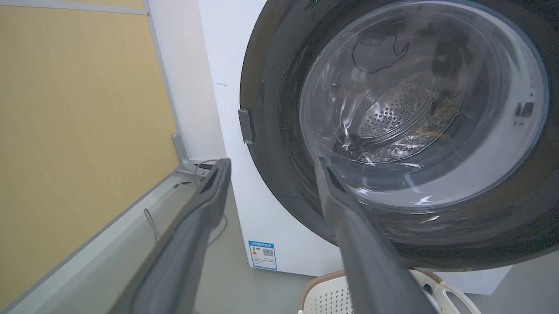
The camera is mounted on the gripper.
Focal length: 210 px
Say the depth of the door at 270,108.
[A] 554 millimeters
[B] 235 millimeters
[C] 850 millimeters
[D] 361 millimeters
D

Say the depth of point 506,289.
[A] 500 millimeters
[B] 714 millimeters
A

Say the depth of the yellow wall panel at 78,131.
[A] 1275 millimeters
[B] 645 millimeters
[C] 907 millimeters
B

Say the depth of point 70,179.
[A] 2211 millimeters
[B] 1180 millimeters
[C] 630 millimeters
C

Say the depth of point 107,60.
[A] 1565 millimeters
[B] 712 millimeters
B

Say the depth of point 394,113.
[A] 384 millimeters
[B] 638 millimeters
[C] 139 millimeters
[D] 231 millimeters
A

